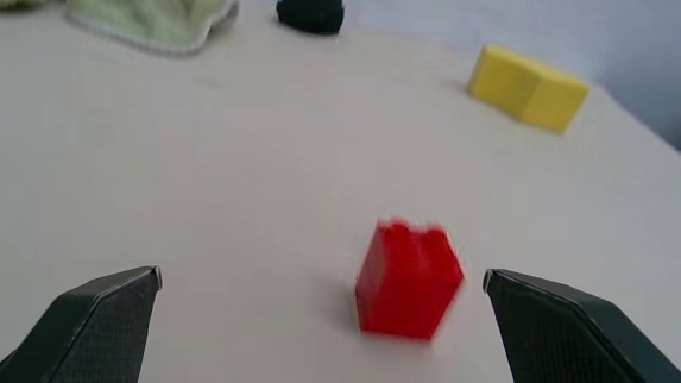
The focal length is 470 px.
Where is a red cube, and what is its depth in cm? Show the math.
Location: (410, 277)
Opposite edges: (400, 336), (418, 229)
Size in pixels = sqrt((418 - 400)^2 + (336 - 229)^2) = 109 px
True size ≈ 4.3 cm
Distance from the camera = focal length * true size / size in pixels = 470 * 4.3 / 109 = 18.5 cm
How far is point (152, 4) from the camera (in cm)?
49.4
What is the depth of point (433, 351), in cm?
18.3
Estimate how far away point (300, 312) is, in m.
0.188
